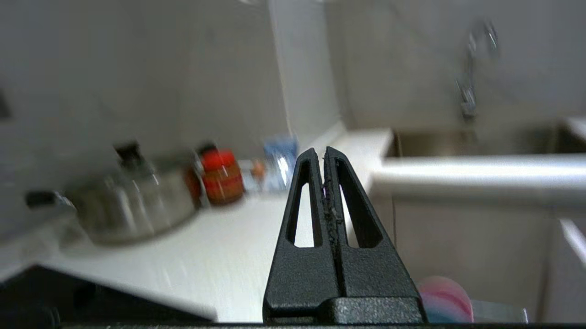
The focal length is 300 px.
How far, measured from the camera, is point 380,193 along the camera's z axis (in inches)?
28.70

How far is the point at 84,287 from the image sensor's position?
0.466m

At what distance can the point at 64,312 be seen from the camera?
1.377ft

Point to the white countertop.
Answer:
(219, 256)

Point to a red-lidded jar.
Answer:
[222,175]

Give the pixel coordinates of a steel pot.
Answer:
[133, 201]

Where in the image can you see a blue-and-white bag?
[279, 161]

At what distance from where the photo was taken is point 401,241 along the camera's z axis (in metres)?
0.773

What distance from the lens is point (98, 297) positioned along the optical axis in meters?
0.438

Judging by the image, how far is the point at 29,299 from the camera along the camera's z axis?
1.508ft
